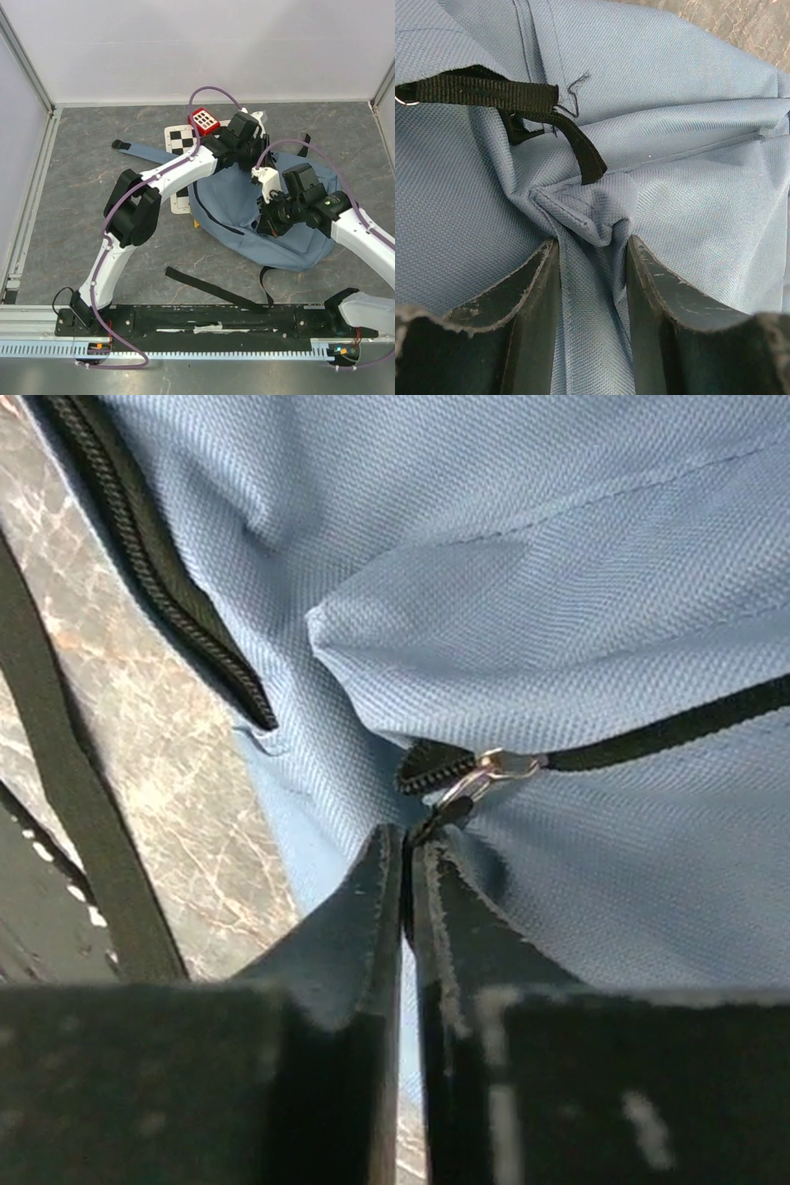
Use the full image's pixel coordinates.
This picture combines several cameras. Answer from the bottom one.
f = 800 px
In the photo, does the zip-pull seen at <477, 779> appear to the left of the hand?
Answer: Nope
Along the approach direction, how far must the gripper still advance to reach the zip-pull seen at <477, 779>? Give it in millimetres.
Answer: Approx. 10 millimetres
